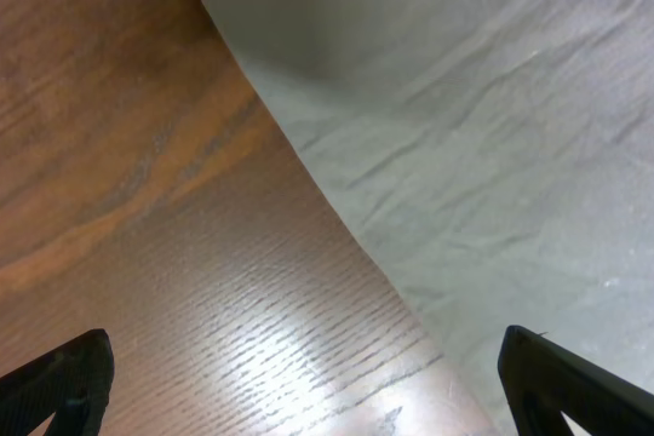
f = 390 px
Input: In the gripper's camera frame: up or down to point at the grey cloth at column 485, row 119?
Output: up
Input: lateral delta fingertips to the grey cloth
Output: right: 0.088 m
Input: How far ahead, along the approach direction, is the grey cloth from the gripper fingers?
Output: 0.123 m
